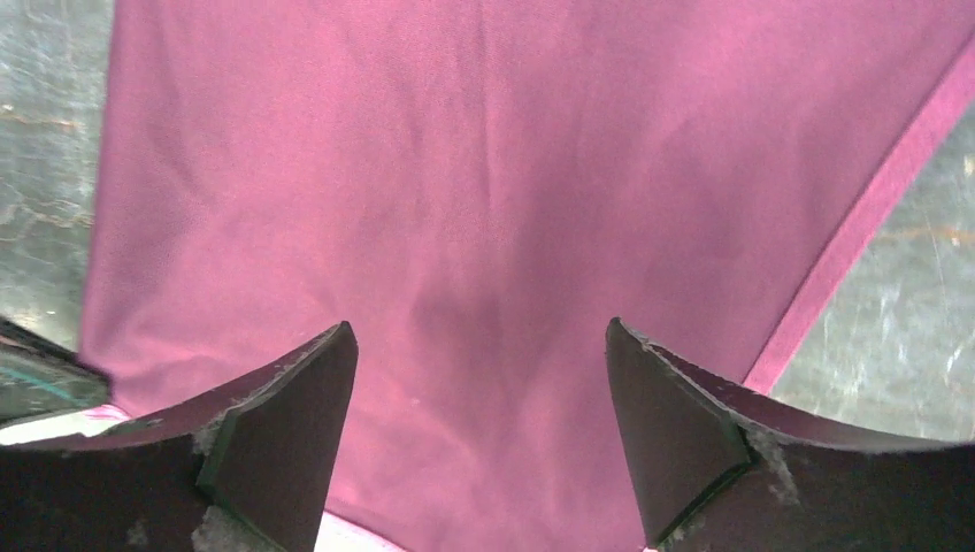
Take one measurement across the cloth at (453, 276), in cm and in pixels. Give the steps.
Physical size ≈ 28.0 cm
Edges: (87, 276), (841, 276)
Size in pixels = 841 − 87 = 754 px
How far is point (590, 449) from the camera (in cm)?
18.4
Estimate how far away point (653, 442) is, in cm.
10.8
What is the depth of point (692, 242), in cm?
16.1
